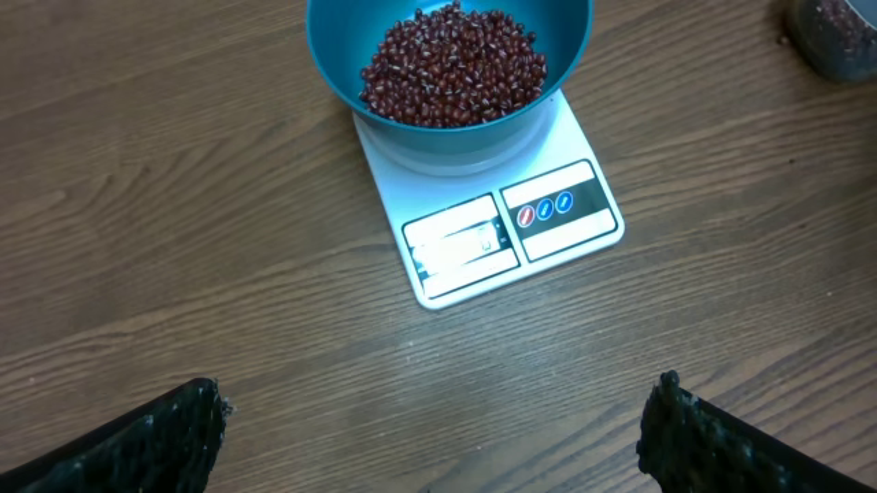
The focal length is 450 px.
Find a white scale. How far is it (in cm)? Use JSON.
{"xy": [503, 212], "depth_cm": 30.9}
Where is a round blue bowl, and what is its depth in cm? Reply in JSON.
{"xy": [348, 22], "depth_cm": 29.5}
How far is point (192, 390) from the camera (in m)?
0.085
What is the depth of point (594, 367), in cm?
29.7
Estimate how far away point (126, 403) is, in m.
0.307
